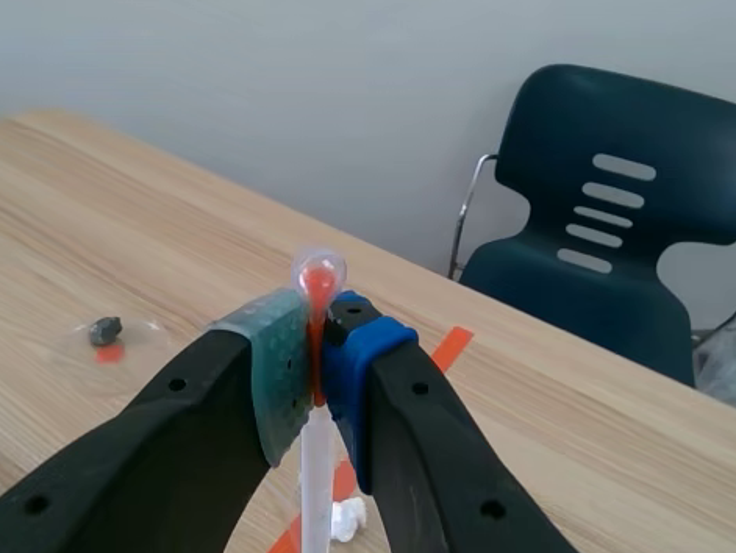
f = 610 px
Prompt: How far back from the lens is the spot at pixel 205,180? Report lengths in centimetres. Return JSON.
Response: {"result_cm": 73.9}

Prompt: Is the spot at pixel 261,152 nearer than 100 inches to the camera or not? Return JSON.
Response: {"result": true}

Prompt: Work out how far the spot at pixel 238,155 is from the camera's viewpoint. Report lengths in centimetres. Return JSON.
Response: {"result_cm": 117.0}

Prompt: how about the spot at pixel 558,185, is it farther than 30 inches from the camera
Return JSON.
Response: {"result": true}

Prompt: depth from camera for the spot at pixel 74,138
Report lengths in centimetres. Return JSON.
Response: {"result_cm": 78.3}

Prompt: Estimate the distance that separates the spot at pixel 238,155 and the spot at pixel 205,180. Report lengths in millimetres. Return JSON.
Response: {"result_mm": 449}

